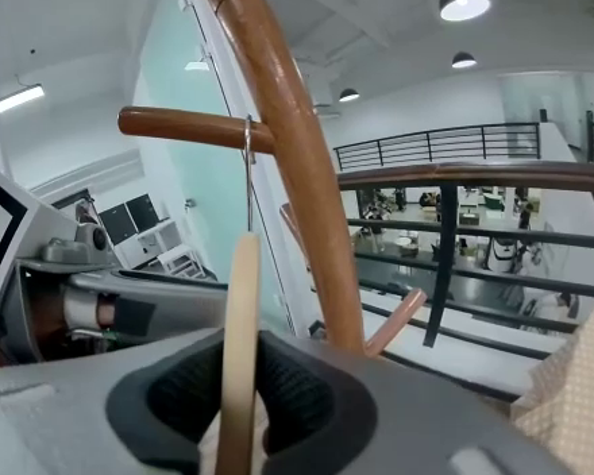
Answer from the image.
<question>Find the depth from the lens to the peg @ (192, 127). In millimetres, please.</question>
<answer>93 mm</answer>
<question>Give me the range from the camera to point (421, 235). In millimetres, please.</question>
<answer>6939 mm</answer>
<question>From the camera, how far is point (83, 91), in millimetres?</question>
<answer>1622 mm</answer>
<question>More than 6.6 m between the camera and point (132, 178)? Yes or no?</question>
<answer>No</answer>
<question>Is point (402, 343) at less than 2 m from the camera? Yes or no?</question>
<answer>Yes</answer>
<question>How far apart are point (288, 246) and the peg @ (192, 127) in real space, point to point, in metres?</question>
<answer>1.037 m</answer>
